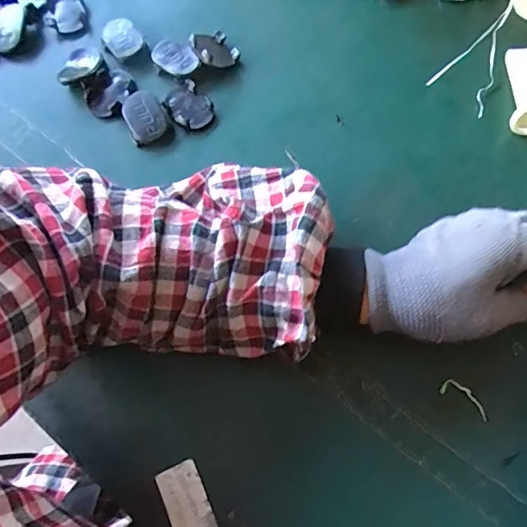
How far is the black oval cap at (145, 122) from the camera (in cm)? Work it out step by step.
Edges: (134, 92), (157, 141)
Actual size ≈ 4.2 cm
Apparent size = √((157 − 134)² + (141 − 92)²) = 54 px
Focal length ≈ 480 px
Depth = focal length × actual size / apparent size = 480 × 4.2 / 54 = 37.3 cm
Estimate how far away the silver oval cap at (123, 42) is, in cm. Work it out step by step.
Edges: (108, 21), (134, 55)
Actual size ≈ 3.5 cm
Apparent size = √((134 − 108)² + (55 − 21)²) = 43 px
Depth = focal length × actual size / apparent size = 480 × 3.5 / 43 = 39.1 cm
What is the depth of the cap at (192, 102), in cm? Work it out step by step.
Edges: (173, 89), (207, 127)
Actual size ≈ 4.0 cm
Apparent size = √((207 − 173)² + (127 − 89)²) = 51 px
Depth = focal length × actual size / apparent size = 480 × 4.0 / 51 = 37.6 cm
